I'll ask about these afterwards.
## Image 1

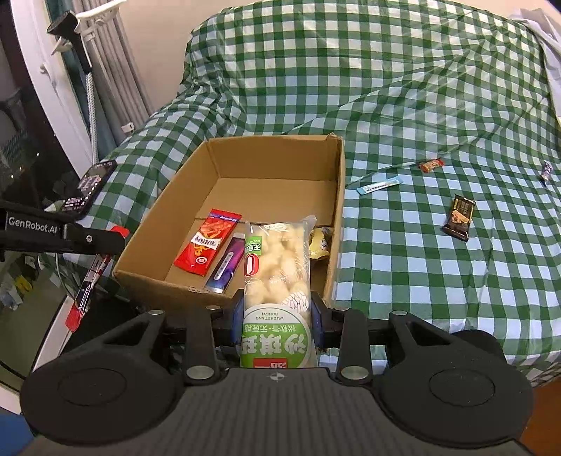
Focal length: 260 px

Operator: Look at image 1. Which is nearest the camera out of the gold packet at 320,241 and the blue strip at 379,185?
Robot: The gold packet.
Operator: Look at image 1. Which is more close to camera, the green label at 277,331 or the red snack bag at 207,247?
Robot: The green label.
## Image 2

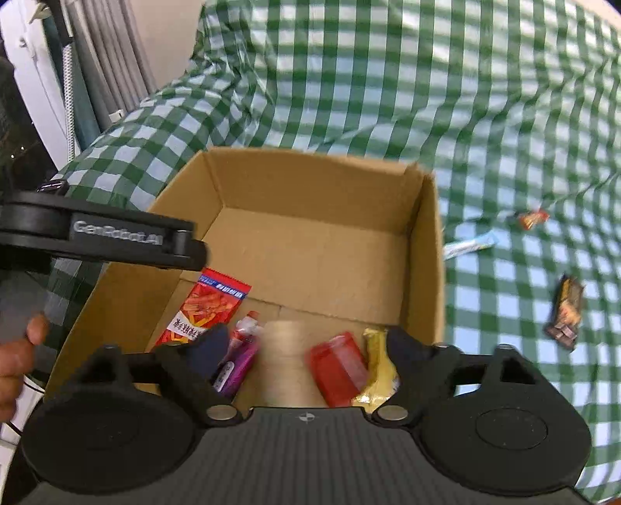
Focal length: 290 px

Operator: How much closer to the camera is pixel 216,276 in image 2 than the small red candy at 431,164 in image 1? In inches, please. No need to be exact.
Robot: 8 inches.
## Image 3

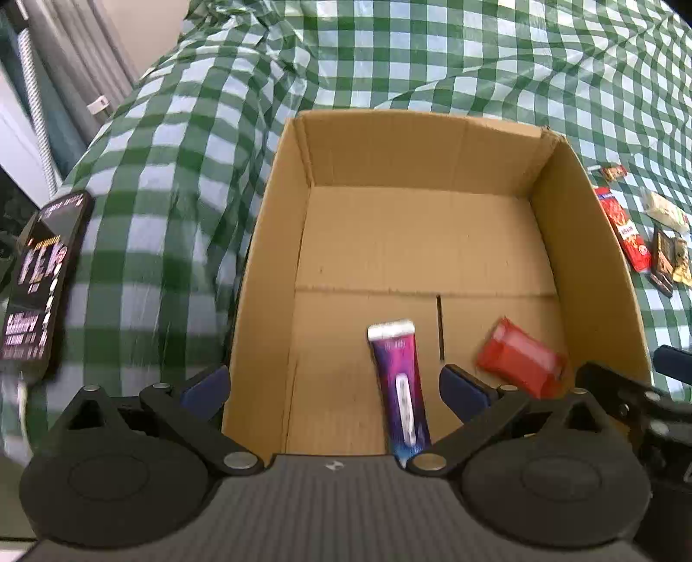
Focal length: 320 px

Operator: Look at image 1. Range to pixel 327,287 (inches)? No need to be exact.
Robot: 10 inches.
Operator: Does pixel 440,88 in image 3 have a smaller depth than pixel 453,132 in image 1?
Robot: Yes.
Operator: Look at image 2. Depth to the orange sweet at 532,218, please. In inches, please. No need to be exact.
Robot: 15 inches.
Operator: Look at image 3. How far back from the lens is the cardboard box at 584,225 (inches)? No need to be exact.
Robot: 9 inches.
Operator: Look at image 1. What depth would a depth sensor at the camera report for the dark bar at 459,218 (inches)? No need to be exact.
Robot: 16 inches.
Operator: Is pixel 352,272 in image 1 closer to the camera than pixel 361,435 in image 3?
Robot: No.
